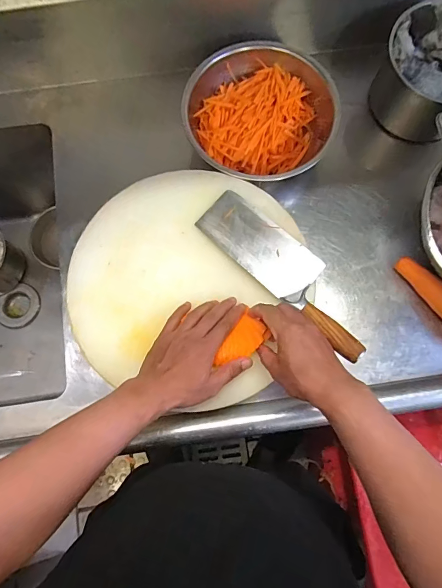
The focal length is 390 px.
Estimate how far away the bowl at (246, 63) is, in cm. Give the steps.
Edge pixels: (181, 111), (339, 111)
Physical size ≈ 26.7 cm
Size in the image = 339 - 181 = 158 px
Depth = focal length × physical size / size in the image = 390 × 26.7 / 158 = 65.9 cm
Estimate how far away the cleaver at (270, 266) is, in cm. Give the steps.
Edge pixels: (206, 211), (365, 350)
Physical size ≈ 30.5 cm
Size in the image = √((365 - 206)² + (350 - 211)²) = 211 px
Depth = focal length × physical size / size in the image = 390 × 30.5 / 211 = 56.4 cm
